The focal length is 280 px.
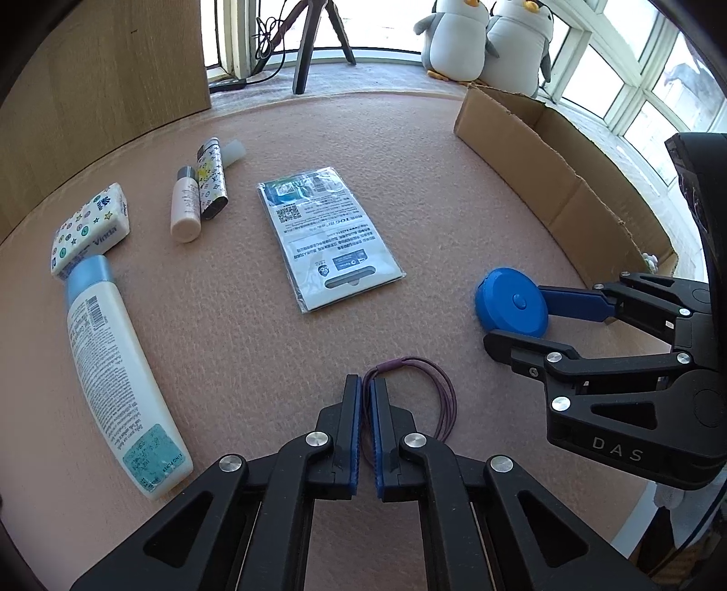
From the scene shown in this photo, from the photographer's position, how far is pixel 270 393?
0.401 feet

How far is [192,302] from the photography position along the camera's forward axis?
135 millimetres

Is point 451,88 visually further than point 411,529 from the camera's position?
Yes

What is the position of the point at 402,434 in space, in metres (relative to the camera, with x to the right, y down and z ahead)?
(0.012, 0.040, 0.084)

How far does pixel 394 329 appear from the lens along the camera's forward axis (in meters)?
0.145

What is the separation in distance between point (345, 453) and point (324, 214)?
13.5 centimetres

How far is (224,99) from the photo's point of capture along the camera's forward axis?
0.253 meters

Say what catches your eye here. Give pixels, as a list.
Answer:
- tissue pack (91, 230)

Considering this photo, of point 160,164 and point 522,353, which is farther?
point 160,164

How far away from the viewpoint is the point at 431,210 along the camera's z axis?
7.41 inches

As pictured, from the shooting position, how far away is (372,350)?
0.138 m

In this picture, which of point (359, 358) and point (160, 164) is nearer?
point (359, 358)

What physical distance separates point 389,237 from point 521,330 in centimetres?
9.7

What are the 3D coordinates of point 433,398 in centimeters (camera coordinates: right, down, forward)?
(3.4, 4.3, 13.1)

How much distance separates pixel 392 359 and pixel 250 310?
7.8 centimetres

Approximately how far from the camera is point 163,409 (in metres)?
0.096

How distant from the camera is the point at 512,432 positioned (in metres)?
0.127

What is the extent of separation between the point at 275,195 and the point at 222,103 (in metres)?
0.239
